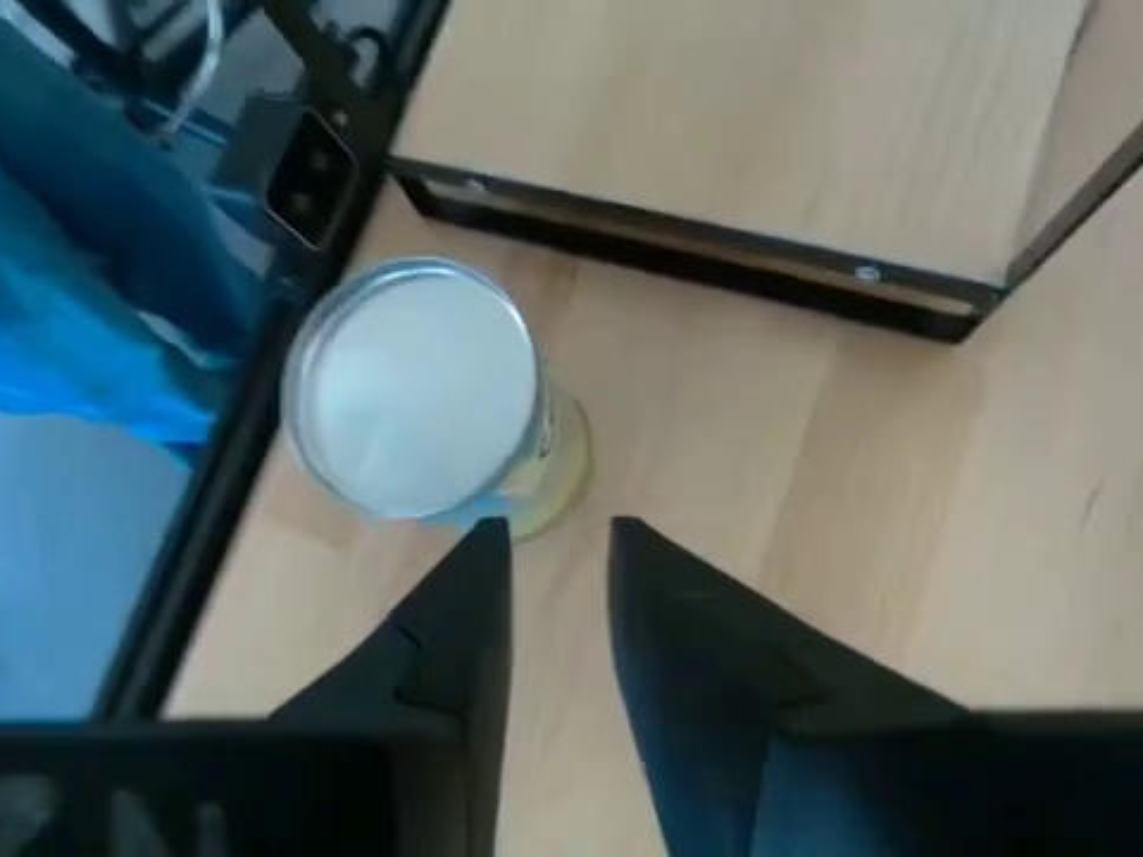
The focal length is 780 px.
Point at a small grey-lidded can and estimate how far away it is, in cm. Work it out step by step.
Location: (436, 429)
Edges: (323, 482), (534, 348)
Apparent size = sqrt((534 - 323)^2 + (482 - 348)^2) = 250 px
Real size ≈ 6.2 cm
Distance = focal length * real size / apparent size = 780 * 6.2 / 250 = 19.3 cm
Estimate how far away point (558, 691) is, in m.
0.262
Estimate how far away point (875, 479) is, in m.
0.249
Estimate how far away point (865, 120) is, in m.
0.230
